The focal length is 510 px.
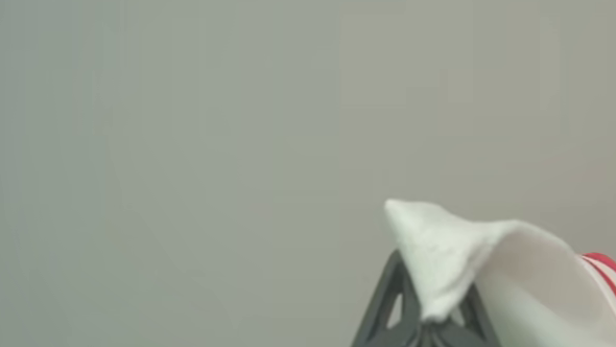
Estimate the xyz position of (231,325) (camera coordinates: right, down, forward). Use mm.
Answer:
(-59, 119, 407)

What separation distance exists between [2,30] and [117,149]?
0.108m

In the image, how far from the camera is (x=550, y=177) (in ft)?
1.261

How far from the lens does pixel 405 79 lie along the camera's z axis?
0.384 metres

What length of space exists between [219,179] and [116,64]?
4.13 inches

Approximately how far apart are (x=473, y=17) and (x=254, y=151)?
0.191 metres

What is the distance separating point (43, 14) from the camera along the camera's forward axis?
396mm

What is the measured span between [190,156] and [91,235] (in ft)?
0.304

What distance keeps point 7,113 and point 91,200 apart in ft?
0.263

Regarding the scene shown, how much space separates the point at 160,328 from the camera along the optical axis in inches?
15.97

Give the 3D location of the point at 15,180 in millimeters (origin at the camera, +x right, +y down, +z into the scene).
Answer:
(-205, 6, 403)

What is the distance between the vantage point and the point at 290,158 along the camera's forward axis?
1.282ft

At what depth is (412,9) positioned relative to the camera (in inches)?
15.01

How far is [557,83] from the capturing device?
37.6cm

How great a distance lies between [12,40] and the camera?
15.66 inches

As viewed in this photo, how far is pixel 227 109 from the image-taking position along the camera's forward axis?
39.2 centimetres

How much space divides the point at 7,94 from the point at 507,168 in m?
0.366

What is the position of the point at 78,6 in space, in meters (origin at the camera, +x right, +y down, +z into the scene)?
(-0.153, -0.113, 0.394)
